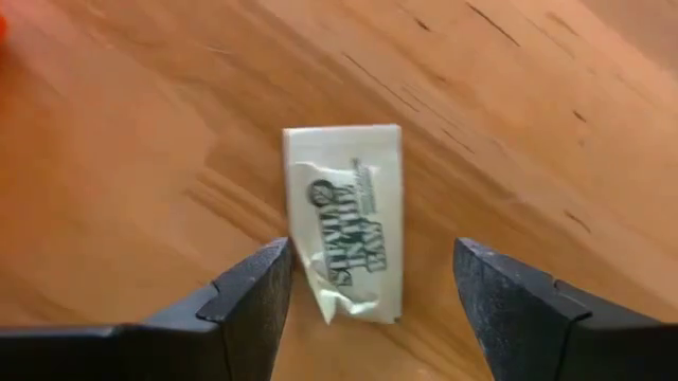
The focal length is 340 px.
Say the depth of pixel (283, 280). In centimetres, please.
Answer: 9.4 cm.
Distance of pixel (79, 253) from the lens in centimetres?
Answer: 10.9 cm.
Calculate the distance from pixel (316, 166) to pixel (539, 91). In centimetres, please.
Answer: 7.5 cm.
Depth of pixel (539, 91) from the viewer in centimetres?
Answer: 10.9 cm.
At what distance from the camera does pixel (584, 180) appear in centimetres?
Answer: 11.3 cm.
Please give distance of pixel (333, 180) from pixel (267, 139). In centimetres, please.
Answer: 2.4 cm.
